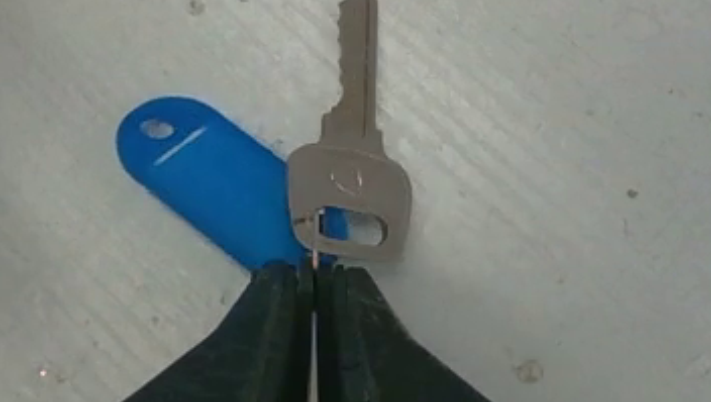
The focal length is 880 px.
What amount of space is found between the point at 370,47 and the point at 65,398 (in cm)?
9.0

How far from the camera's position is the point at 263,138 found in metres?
0.170

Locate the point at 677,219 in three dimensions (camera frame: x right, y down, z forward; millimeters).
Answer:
(61, 3, 169)

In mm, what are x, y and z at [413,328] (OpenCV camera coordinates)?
(11, 24, 169)

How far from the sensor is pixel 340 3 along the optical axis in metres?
0.170

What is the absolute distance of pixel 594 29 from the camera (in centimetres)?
17.1

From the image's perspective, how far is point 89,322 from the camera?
0.556 ft

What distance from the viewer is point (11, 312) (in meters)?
0.170

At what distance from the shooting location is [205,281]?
0.169 meters

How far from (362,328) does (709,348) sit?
8.9 centimetres

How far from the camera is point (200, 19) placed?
0.171 meters

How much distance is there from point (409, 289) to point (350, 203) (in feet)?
0.069

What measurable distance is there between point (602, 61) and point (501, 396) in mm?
67

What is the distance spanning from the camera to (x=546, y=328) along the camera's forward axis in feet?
0.552

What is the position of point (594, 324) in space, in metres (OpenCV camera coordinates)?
(0.045, 0.023, 0.168)

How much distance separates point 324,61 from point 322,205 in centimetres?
2.9

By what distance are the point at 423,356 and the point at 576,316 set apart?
0.252ft

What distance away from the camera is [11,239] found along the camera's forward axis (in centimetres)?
17.0
